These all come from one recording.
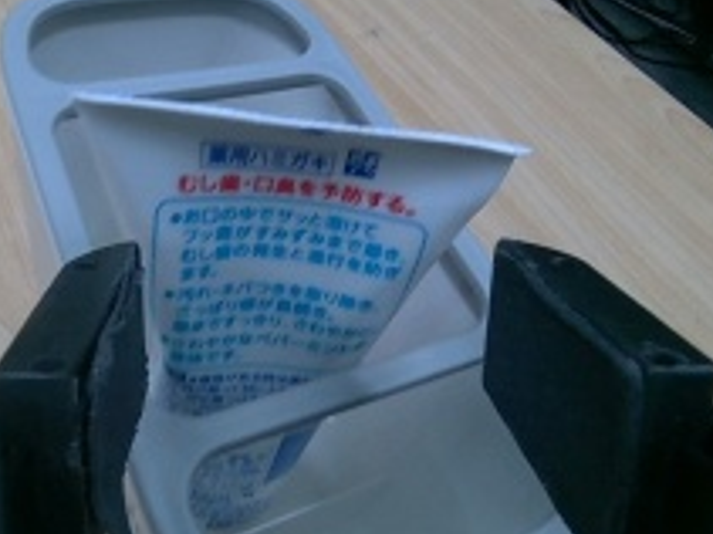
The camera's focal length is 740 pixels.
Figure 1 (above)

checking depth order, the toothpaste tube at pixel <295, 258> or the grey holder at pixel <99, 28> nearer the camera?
the toothpaste tube
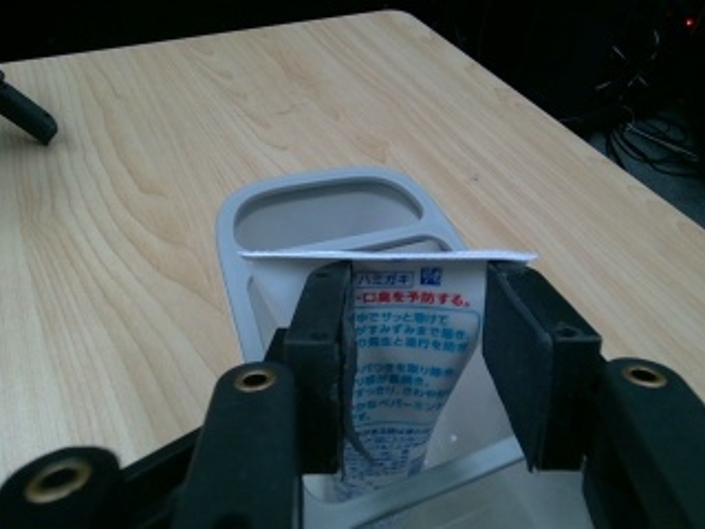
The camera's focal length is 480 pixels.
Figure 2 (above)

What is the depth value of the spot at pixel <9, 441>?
22.0 centimetres
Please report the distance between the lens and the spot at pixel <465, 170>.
37.3 centimetres
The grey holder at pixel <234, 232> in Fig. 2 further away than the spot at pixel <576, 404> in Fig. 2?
yep
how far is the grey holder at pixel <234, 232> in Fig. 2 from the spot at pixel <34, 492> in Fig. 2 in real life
11.1 centimetres
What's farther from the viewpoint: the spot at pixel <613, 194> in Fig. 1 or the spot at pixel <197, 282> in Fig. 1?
the spot at pixel <613, 194> in Fig. 1
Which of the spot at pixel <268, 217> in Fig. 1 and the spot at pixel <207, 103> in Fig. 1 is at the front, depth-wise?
the spot at pixel <268, 217> in Fig. 1
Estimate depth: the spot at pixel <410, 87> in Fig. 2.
45.1 centimetres
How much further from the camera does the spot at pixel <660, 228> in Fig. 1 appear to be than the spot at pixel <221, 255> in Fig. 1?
25.2 centimetres
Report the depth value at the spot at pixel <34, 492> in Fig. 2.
5.3 centimetres
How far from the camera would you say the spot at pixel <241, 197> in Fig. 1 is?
9.1 centimetres
